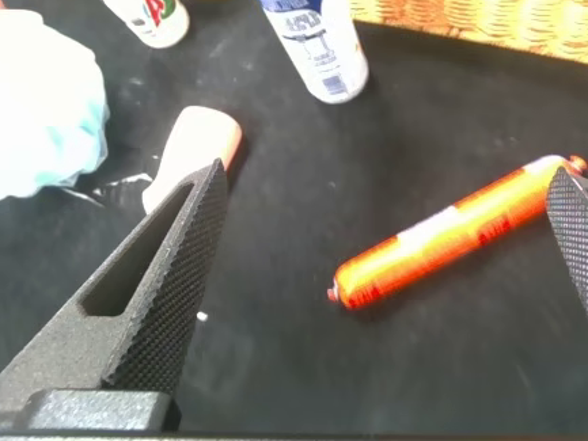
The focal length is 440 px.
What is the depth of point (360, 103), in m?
0.345
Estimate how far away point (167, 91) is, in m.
0.402
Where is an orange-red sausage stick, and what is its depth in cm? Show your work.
Location: (452, 229)
Edge pixels: (335, 296), (583, 162)
Size in the image = √((583 - 335)² + (296 - 162)²) = 282 px
Actual size ≈ 17.7 cm
Depth = focal length · actual size / size in the image = 440 · 17.7 / 282 = 27.6 cm
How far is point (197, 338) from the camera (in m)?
0.316
